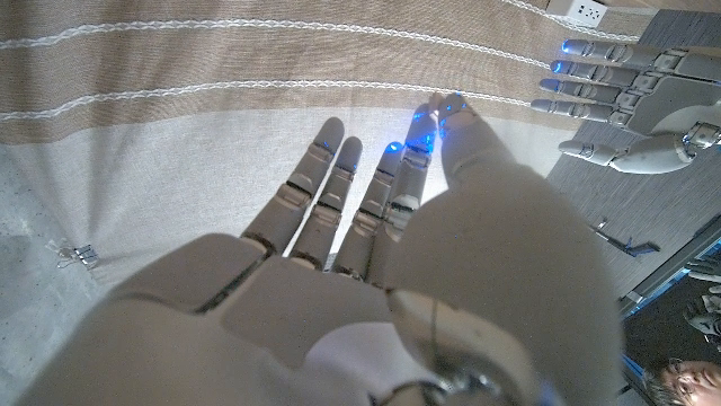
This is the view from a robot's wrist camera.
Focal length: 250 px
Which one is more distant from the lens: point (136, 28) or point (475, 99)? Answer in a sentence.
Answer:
When point (136, 28) and point (475, 99) are compared by camera distance, the farther is point (475, 99).
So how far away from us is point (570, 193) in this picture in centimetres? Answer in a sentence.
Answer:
The depth at point (570, 193) is 174 cm.
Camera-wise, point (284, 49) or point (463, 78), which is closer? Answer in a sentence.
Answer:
Of point (284, 49) and point (463, 78), nearest the camera position is point (284, 49).
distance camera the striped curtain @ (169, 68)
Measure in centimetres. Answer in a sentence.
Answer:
From the look of it, the striped curtain @ (169, 68) is 51 cm from the camera.
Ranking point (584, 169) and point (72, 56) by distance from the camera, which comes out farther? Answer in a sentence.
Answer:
Of point (584, 169) and point (72, 56), the one with the larger depth is point (584, 169).
